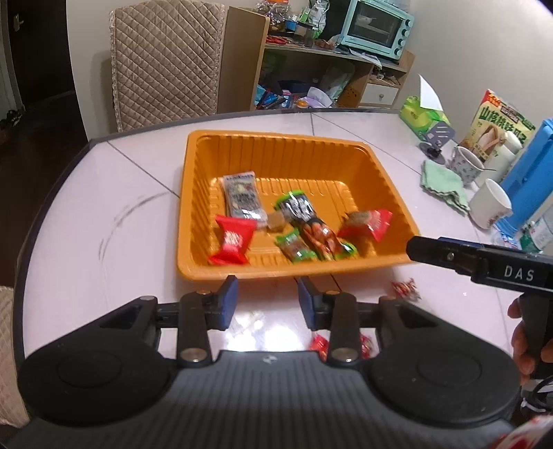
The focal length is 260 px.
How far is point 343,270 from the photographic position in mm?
231

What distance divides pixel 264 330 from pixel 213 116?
406mm

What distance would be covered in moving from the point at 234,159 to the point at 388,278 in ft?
0.882

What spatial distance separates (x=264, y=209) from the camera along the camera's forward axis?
0.348m

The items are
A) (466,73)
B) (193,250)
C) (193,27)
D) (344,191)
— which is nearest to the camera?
(193,250)

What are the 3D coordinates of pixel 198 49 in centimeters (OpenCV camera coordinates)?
(-27.5, -65.4, 81.5)

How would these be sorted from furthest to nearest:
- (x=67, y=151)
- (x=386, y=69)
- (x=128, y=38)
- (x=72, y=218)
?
(x=67, y=151)
(x=386, y=69)
(x=128, y=38)
(x=72, y=218)

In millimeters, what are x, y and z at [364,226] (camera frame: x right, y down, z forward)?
(118, 10, 306)

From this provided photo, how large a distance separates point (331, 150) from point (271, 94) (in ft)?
2.663

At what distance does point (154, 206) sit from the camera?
1.046 feet

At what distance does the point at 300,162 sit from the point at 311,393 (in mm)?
354

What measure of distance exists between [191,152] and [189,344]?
270 millimetres

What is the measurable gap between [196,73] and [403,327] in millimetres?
1077

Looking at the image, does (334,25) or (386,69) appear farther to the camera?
(386,69)

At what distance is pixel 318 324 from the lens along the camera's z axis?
9.9 centimetres

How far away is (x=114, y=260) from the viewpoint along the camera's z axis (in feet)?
0.854

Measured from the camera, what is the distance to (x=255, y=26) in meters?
0.747

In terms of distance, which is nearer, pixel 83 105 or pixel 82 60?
pixel 82 60

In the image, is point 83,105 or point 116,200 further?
point 83,105

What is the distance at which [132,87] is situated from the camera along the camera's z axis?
798 millimetres

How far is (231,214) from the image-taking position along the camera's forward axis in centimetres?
30.6

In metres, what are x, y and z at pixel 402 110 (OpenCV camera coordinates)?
(0.408, -0.333, 0.667)

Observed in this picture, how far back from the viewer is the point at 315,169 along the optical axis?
0.390 meters
